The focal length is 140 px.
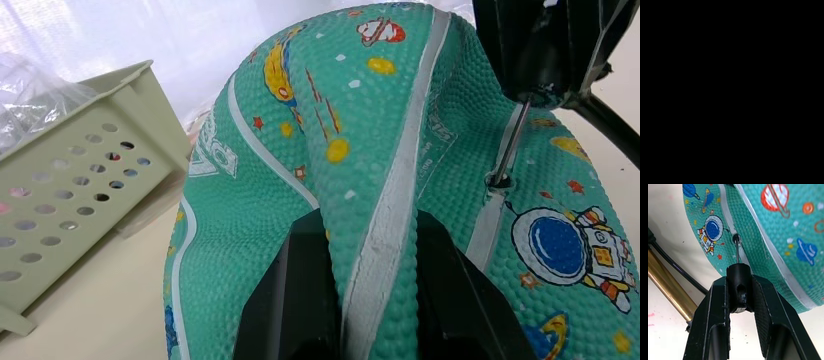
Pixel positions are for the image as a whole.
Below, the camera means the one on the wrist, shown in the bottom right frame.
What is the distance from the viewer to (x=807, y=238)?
0.078 meters

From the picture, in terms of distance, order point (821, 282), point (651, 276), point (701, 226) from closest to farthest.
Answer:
point (821, 282), point (701, 226), point (651, 276)

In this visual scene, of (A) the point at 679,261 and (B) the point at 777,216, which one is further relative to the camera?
(A) the point at 679,261

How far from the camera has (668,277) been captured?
0.208m

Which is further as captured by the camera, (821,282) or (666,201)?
(666,201)

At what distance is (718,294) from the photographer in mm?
75

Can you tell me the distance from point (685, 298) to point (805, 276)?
177 millimetres

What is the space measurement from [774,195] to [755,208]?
1.1 centimetres

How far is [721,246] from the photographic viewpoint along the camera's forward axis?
124mm

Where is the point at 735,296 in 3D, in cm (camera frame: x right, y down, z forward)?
(0.0, 1.5, 8.8)

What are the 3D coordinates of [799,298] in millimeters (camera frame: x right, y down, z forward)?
(42, 17, 100)

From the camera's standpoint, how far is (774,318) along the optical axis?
64 millimetres

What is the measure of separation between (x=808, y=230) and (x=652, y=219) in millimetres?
218

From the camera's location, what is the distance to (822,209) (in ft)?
0.234

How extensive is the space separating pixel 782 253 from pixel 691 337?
6.3cm

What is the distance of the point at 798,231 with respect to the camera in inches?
3.05

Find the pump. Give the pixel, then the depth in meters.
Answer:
(666,283), 0.204 meters

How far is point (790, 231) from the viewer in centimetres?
7.8

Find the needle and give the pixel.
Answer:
(737, 253)
